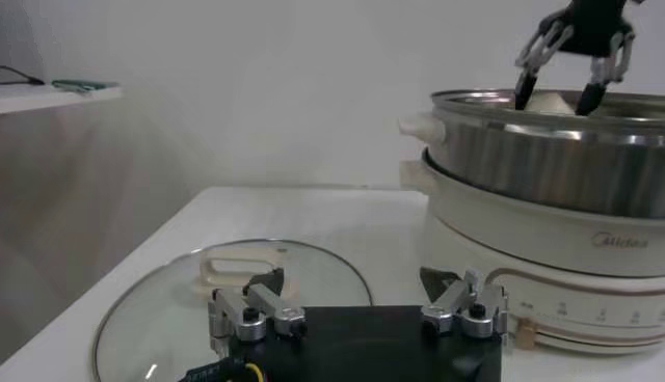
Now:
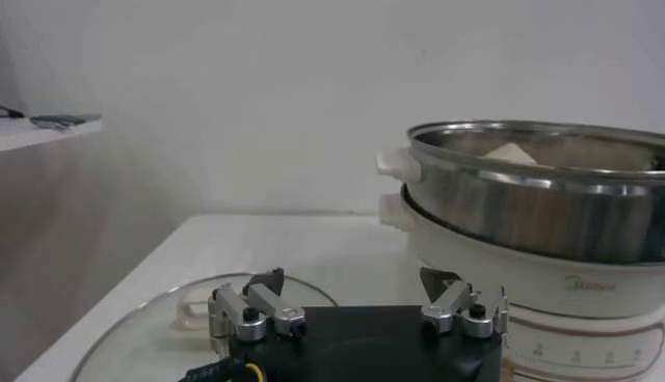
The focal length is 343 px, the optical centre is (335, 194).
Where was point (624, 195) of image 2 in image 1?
[661, 146]
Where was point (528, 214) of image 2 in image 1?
[558, 167]
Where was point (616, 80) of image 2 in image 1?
[648, 50]
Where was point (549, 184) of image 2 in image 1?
[579, 135]
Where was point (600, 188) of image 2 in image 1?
[634, 138]
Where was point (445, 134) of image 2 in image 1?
[468, 101]
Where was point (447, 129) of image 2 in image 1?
[470, 97]
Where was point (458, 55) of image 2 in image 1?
[481, 23]
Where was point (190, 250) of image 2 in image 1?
[208, 218]
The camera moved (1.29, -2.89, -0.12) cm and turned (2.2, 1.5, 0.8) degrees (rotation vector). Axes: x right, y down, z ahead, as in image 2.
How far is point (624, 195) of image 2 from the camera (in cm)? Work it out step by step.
Same point in image 1: (661, 146)
Lens distortion: small
With the camera's turn undone = (661, 146) rotated by (-2.2, -1.5, -0.8) degrees = (642, 156)
Shift in y = 156 - 195 = -39 px
Pixels from centre = 156 - 194 = -38 px
Depth = (focal length × move down - pixels from centre × move ahead) / shift = (343 × (-2.89) - (-38) × (-0.12)) / (-39) = (-991.27 - 4.56) / (-39) = -995.83 / (-39) = 25.5 cm
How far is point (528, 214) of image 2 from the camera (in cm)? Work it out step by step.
Same point in image 1: (558, 167)
Lens distortion: small
With the camera's turn undone = (558, 167) rotated by (-2.2, -1.5, -0.8) degrees = (545, 178)
Shift in y = 178 - 214 = -36 px
Pixels from centre = 178 - 194 = -16 px
Depth = (focal length × move down - pixels from centre × move ahead) / shift = (343 × (-2.89) - (-16) × (-0.12)) / (-36) = (-991.27 - 1.92) / (-36) = -993.19 / (-36) = 27.6 cm
